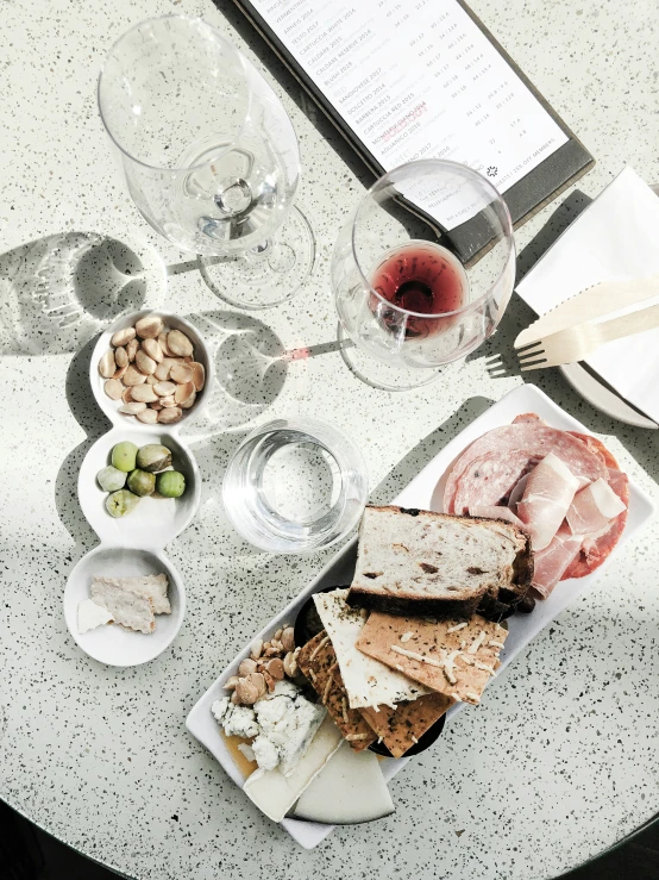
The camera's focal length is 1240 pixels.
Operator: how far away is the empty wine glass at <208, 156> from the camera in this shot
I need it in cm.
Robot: It's about 72.2cm away.
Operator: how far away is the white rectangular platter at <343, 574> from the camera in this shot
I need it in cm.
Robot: It's about 76.5cm away.
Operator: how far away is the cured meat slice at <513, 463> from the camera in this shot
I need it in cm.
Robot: It's about 76.9cm away.
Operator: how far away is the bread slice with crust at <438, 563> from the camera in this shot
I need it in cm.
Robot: It's about 74.7cm away.
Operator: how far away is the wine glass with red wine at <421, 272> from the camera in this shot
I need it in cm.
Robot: It's about 74.9cm away.
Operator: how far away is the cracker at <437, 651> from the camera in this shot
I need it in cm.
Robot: It's about 73.0cm away.
